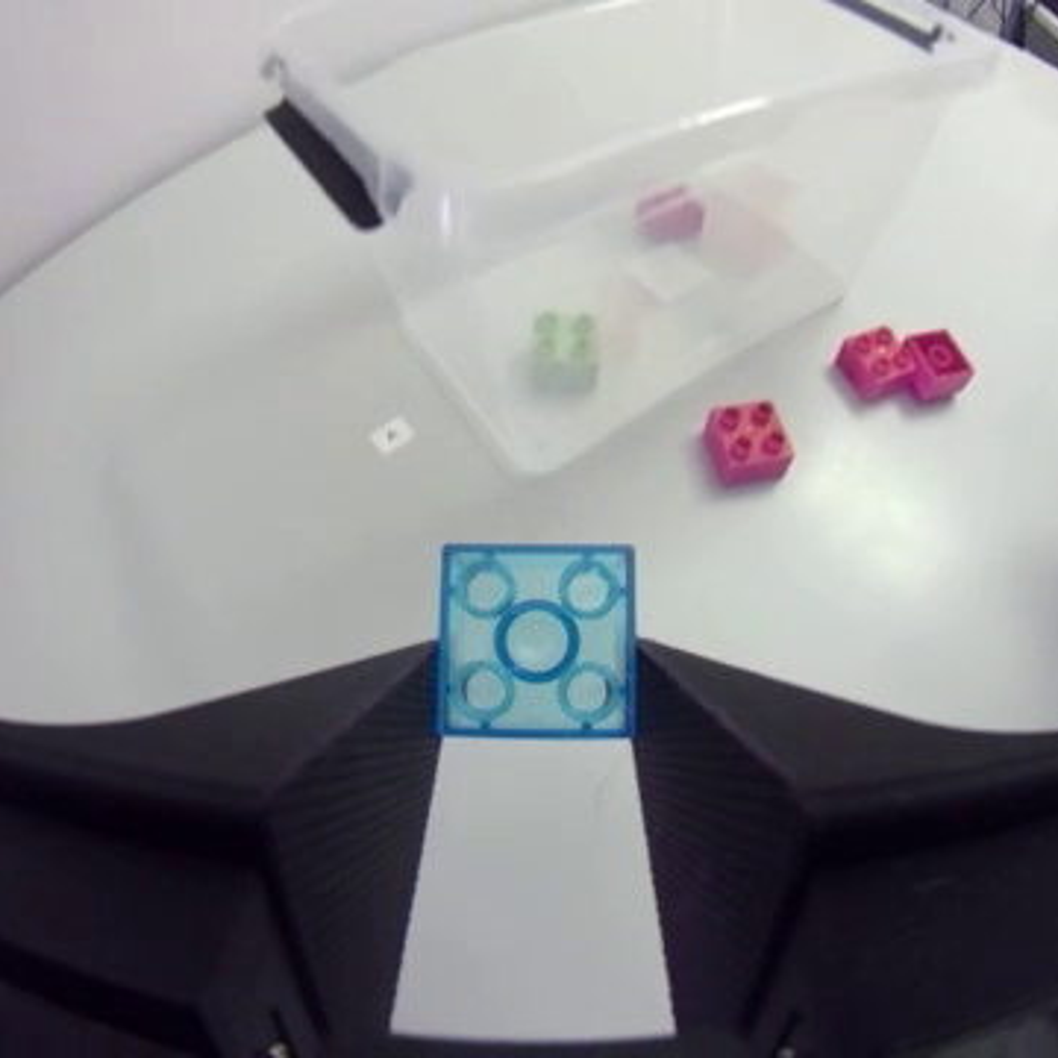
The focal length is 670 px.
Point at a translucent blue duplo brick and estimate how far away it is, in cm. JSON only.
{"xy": [536, 645], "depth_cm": 10.3}
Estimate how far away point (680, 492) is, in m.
0.295
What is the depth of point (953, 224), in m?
0.387
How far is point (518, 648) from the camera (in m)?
0.103
